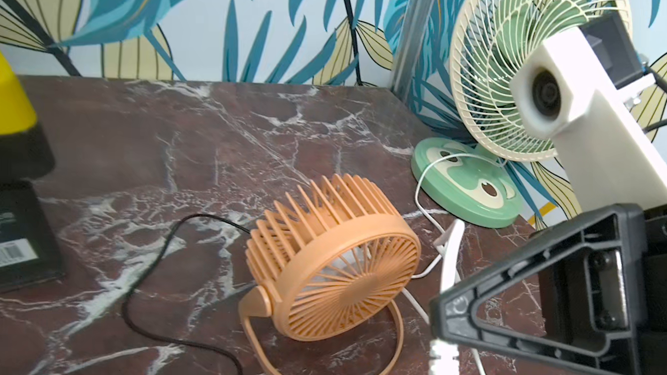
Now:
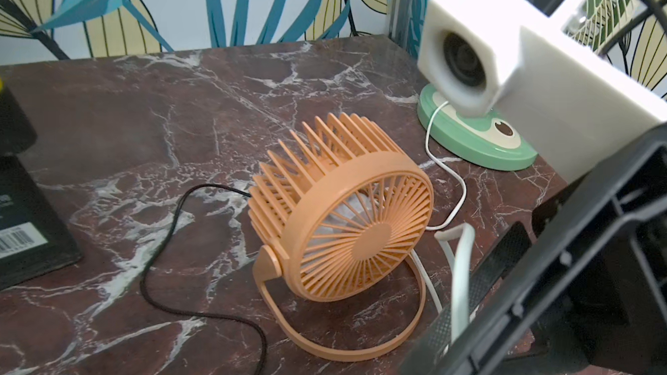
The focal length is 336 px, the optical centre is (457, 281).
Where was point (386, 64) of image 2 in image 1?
[386, 116]
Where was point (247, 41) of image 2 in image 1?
[257, 78]
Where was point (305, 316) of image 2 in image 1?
[283, 352]
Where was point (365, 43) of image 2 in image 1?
[368, 94]
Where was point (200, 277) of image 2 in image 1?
[184, 304]
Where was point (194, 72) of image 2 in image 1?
[203, 102]
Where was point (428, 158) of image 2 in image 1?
[416, 208]
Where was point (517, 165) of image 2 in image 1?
[498, 223]
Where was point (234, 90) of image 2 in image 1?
[239, 124]
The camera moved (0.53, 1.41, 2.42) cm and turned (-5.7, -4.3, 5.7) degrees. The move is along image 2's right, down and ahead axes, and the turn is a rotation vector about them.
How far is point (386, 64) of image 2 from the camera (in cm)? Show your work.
Same point in image 1: (386, 116)
Lens distortion: small, but non-square pixels can throw off triangulation
Depth by eye ~ 61.3 cm
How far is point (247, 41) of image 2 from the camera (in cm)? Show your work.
Same point in image 1: (257, 78)
Lens distortion: small, but non-square pixels can throw off triangulation
Depth by eye ~ 53.7 cm
